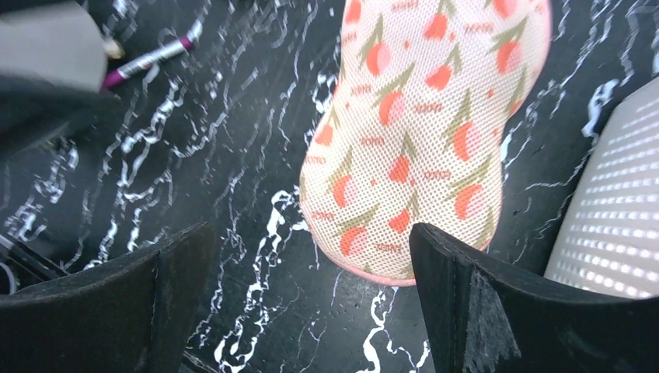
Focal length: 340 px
If the robot turns its camera a little to the right, does the cream laundry basket located at 604,254 move toward the middle of the view?
yes
In which direction, right or left, would the cream laundry basket located at 604,254 travel across the frame if it were brought toward the middle?
left
